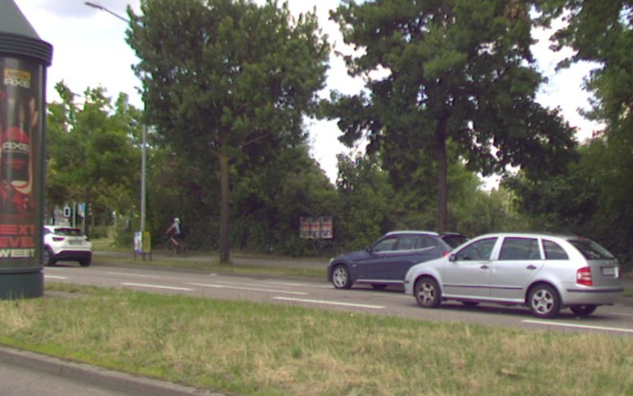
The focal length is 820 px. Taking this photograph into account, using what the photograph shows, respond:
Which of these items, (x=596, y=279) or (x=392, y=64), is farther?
(x=392, y=64)

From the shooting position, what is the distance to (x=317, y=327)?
367 inches

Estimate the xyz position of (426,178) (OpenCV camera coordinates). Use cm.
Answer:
(442, -75, 3235)

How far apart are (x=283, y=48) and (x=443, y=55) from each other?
9.57m

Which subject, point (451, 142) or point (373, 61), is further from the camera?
point (451, 142)

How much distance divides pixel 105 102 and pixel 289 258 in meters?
11.4

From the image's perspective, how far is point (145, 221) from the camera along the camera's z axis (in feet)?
141

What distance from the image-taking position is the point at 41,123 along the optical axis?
14.7 m

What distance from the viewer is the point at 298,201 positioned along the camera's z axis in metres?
35.1

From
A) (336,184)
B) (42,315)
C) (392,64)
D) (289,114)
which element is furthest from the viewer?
(336,184)

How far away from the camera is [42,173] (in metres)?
14.6

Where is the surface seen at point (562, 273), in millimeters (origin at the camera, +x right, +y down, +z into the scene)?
(4081, 1214, 13273)

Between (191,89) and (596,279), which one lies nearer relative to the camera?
(596,279)

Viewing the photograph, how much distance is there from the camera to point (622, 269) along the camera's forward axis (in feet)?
41.4

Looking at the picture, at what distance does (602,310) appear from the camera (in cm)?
1281

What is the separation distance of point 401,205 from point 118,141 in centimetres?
1232

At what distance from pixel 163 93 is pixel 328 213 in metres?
9.40

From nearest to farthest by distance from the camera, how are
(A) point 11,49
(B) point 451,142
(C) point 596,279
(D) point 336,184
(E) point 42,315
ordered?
1. (E) point 42,315
2. (C) point 596,279
3. (A) point 11,49
4. (B) point 451,142
5. (D) point 336,184

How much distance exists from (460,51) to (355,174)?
43.2 ft

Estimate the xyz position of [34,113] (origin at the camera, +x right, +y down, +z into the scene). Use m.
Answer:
(-4.85, -1.43, 14.46)

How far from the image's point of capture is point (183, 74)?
3346 centimetres

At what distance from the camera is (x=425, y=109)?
73.4ft

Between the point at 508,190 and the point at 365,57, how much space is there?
29.8ft
